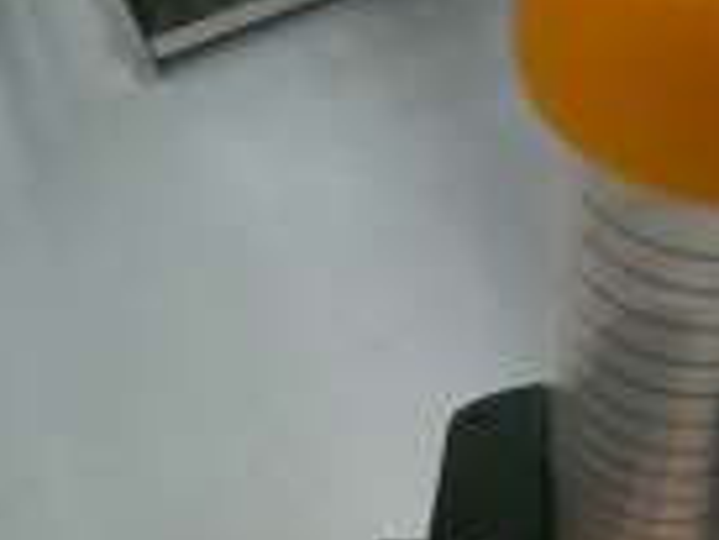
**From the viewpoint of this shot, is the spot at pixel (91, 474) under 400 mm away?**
yes

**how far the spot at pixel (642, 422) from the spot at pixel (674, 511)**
approx. 11 mm

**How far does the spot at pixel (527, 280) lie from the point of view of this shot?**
approx. 259 mm

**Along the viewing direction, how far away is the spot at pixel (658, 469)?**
approx. 72 mm

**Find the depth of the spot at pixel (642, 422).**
approx. 69 mm

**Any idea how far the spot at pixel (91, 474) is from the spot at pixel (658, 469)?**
approx. 198 mm

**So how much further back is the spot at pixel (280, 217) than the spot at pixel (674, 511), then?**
approx. 204 mm

